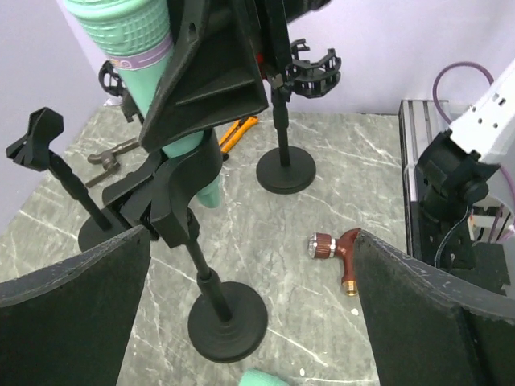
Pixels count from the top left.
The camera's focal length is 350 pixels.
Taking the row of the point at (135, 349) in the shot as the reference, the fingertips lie above it.
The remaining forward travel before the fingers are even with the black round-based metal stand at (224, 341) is 5.6 centimetres.
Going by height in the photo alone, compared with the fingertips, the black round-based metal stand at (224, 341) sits lower.
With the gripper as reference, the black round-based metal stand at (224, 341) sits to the left.
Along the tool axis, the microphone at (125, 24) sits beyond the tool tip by 8.2 centimetres.
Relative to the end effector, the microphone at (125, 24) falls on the left.
